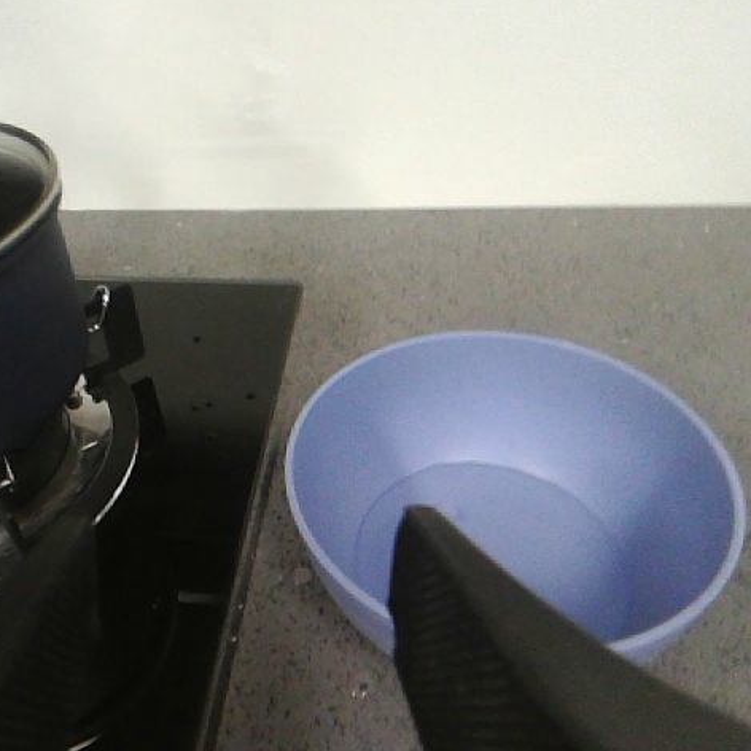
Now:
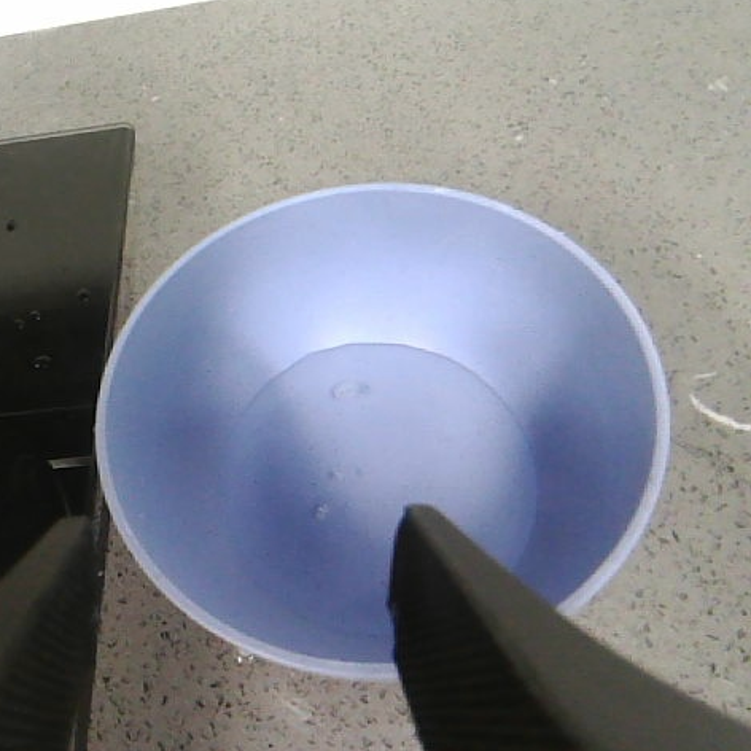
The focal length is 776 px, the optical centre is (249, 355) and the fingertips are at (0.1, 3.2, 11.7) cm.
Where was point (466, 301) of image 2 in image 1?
[577, 438]
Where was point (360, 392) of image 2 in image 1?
[478, 499]
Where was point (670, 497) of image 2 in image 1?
[740, 607]
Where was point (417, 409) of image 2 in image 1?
[526, 521]
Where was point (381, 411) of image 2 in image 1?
[494, 517]
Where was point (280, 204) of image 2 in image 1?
[426, 338]
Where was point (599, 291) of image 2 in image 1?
[689, 431]
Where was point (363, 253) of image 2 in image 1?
[494, 387]
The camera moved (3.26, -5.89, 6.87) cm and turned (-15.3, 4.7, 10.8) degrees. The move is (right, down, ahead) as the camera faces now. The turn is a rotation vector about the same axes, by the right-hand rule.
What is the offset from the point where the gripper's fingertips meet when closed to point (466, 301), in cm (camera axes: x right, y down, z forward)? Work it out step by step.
Match in image 1: (577, 438)
Lens distortion: small
Without the rotation = (577, 438) rotated by (15.3, -4.7, -10.8) degrees = (499, 174)
Parallax in y = 174 − 301 = -127 px
Pixels from centre = 174 − 355 = -181 px
Depth = (focal length × move down − pixels from centre × move ahead) / parallax = (776 × (-5.89) − (-181) × 6.87) / (-127) = (-4570.64 − (-1243.47)) / (-127) = -3327.17 / (-127) = 26.2 cm
Right of the camera = (x − centre x) × depth / focal length = (466 − 249) × 26.2 / 776 = 7.3 cm
Down from the camera = (y − centre y) × depth / focal length = (301 − 355) × 26.2 / 776 = -1.8 cm
From the fingertips = (right, down, depth) − fingertips = (7.3, -1.8, 26.2) − (0.1, 3.2, 11.7) = (7.2, -5.0, 14.5) cm
Would closing now pinch that exact spot? no
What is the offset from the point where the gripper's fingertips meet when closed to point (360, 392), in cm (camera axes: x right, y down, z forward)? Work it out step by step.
Match in image 1: (478, 499)
Lens distortion: small
Without the rotation = (478, 499) rotated by (15.3, -4.7, -10.8) degrees = (412, 252)
Parallax in y = 252 − 392 = -140 px
Pixels from centre = 252 − 355 = -103 px
Depth = (focal length × move down − pixels from centre × move ahead) / parallax = (776 × (-5.89) − (-103) × 6.87) / (-140) = (-4570.64 − (-707.61)) / (-140) = -3863.03 / (-140) = 27.6 cm
Right of the camera = (x − centre x) × depth / focal length = (360 − 249) × 27.6 / 776 = 3.9 cm
Down from the camera = (y − centre y) × depth / focal length = (392 − 355) × 27.6 / 776 = 1.3 cm
From the fingertips = (right, down, depth) − fingertips = (3.9, 1.3, 27.6) − (0.1, 3.2, 11.7) = (3.8, -1.9, 15.9) cm
Would closing now pinch that exact spot? no
